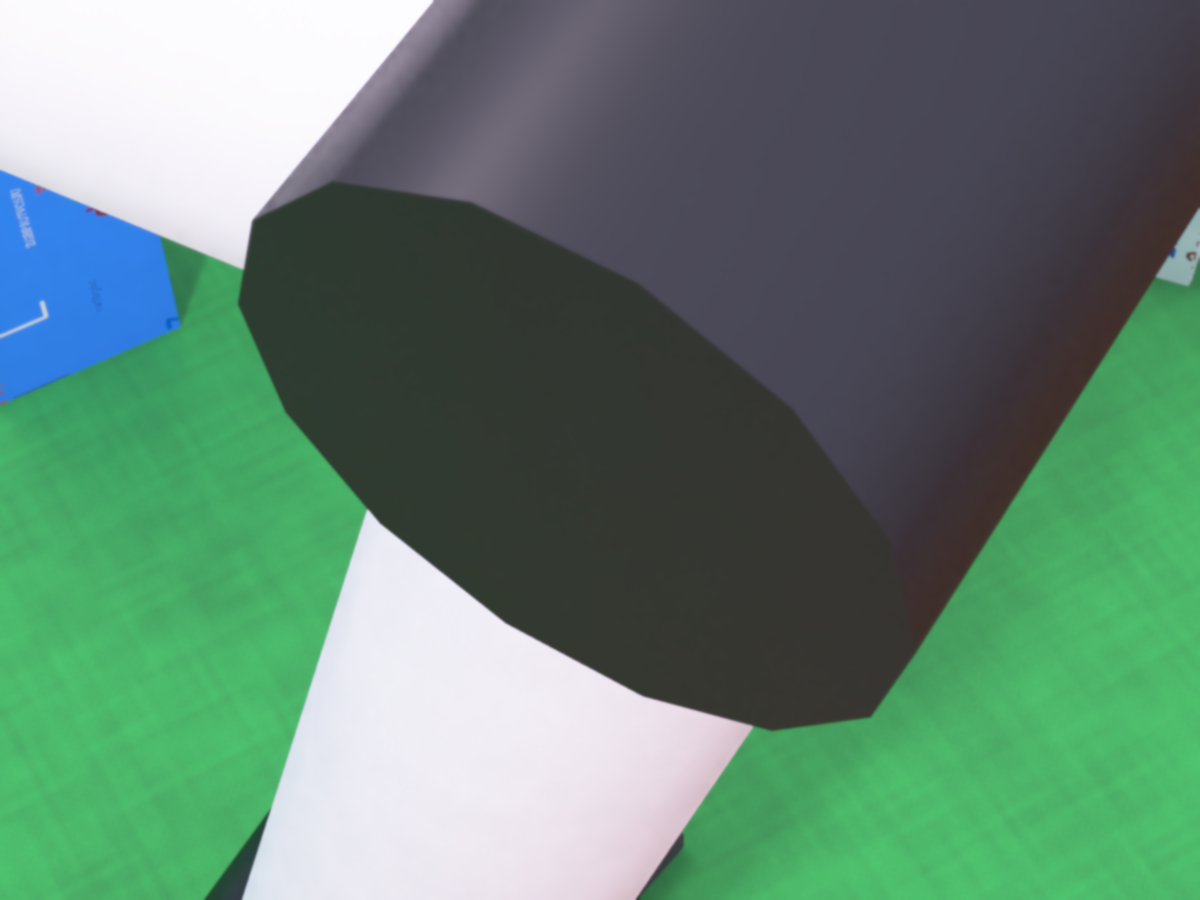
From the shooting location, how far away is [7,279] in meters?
1.042

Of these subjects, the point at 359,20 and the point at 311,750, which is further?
the point at 311,750

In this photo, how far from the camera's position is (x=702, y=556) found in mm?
429

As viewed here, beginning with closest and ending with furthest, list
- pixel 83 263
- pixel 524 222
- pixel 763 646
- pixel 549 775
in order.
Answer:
pixel 524 222
pixel 763 646
pixel 549 775
pixel 83 263

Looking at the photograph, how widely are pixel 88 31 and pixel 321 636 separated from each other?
562mm

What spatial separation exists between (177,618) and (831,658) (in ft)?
2.090

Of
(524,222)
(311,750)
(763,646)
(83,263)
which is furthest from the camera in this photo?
(83,263)

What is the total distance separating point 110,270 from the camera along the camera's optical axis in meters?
1.064

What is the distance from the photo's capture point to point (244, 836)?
1003mm

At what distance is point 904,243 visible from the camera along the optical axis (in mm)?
400

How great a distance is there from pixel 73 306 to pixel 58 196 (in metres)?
0.057

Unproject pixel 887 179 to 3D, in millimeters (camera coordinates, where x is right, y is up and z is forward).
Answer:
(35, 33, 402)

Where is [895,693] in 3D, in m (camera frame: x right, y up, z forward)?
(0.093, -0.076, 1.025)

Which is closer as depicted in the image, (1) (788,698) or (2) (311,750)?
(1) (788,698)

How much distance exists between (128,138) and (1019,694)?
57.9 centimetres

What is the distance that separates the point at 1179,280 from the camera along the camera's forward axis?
110.5cm

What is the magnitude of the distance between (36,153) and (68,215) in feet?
1.701

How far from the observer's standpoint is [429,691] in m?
0.563

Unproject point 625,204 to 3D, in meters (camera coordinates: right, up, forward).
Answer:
(0.003, 0.029, 0.392)

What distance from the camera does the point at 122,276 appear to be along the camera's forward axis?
42.11 inches

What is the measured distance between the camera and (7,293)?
3.436 ft

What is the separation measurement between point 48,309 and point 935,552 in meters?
0.691
